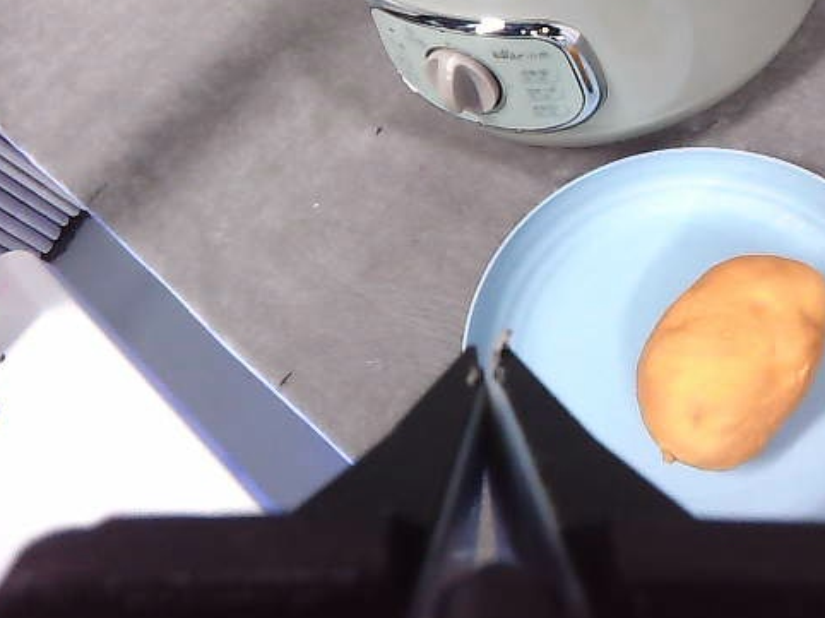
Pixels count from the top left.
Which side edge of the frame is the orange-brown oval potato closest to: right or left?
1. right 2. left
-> 1. right
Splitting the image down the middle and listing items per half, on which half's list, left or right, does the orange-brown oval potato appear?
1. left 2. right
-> 2. right
